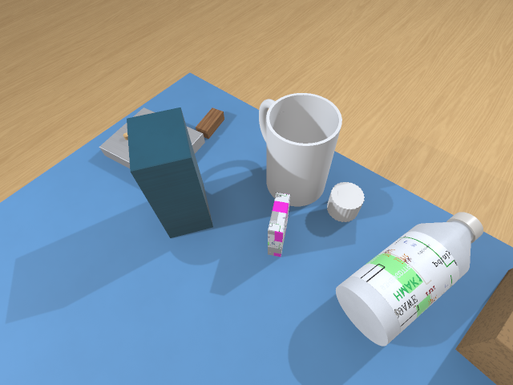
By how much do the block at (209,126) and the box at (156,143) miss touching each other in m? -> 0.08
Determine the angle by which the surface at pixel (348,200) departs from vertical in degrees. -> 90
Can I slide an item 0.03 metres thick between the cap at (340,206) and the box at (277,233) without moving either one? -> yes
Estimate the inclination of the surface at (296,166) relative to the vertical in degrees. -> 0
